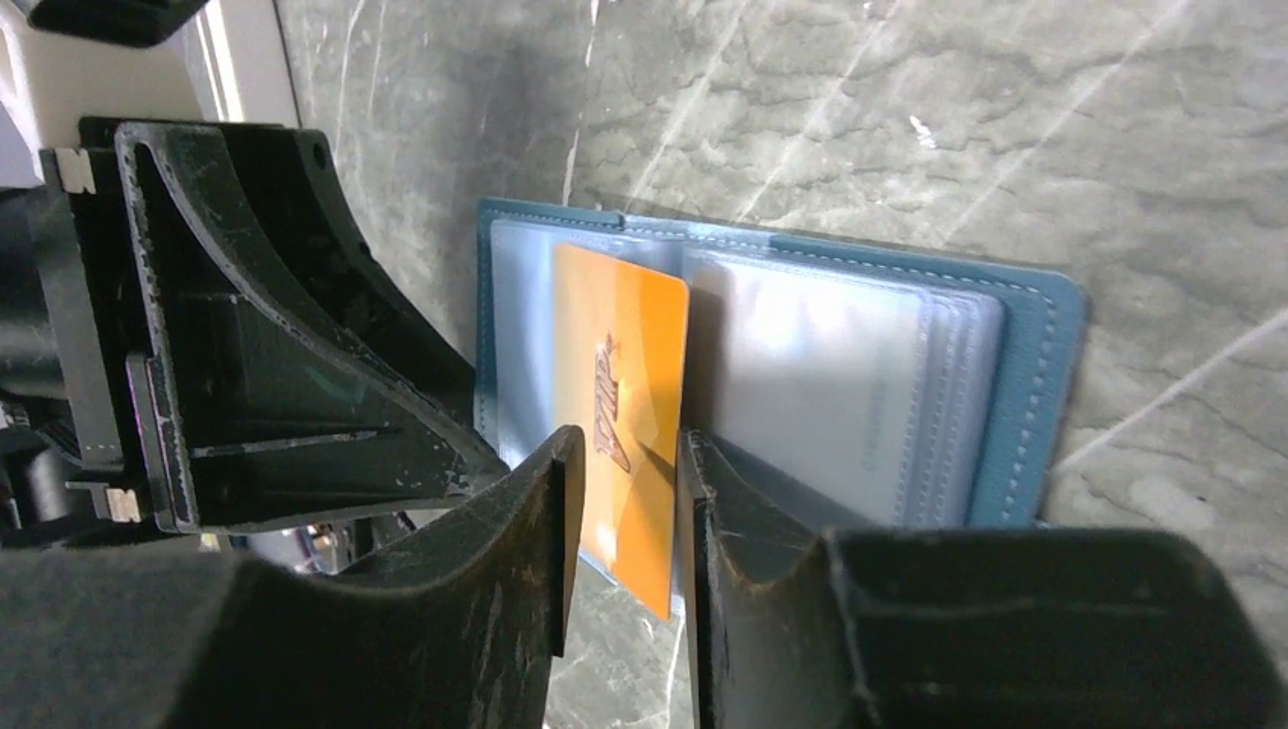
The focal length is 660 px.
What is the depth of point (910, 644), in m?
0.031
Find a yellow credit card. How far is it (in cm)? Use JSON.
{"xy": [618, 302], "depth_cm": 15.9}
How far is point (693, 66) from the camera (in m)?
0.146
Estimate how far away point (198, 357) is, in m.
0.158
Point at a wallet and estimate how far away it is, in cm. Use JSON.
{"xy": [878, 356], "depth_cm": 12.3}
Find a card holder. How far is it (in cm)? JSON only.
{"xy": [1000, 368], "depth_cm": 11.0}
